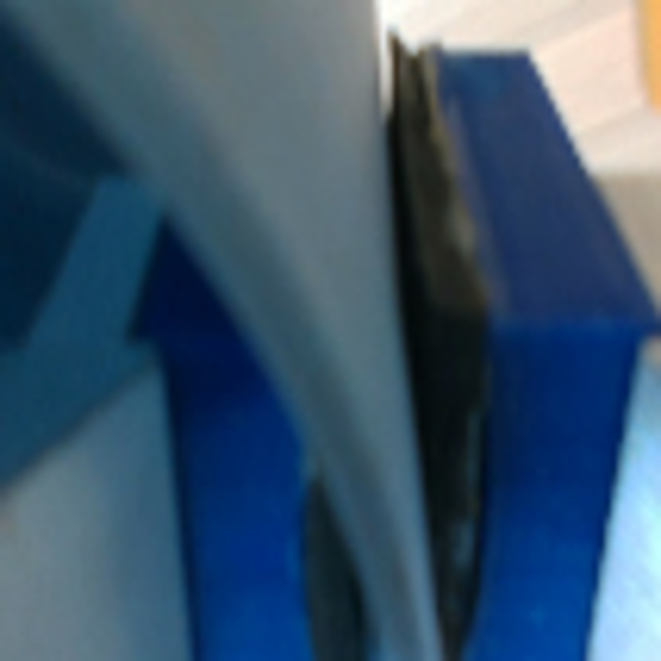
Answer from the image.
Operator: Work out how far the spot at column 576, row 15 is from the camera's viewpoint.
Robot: approx. 30.5 cm
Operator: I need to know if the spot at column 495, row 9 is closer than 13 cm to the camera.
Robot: no
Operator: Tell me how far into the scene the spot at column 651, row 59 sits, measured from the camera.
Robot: approx. 29.9 cm
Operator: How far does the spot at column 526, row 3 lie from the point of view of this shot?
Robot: approx. 30.3 cm
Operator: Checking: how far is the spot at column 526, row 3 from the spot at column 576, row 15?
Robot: approx. 2.0 cm
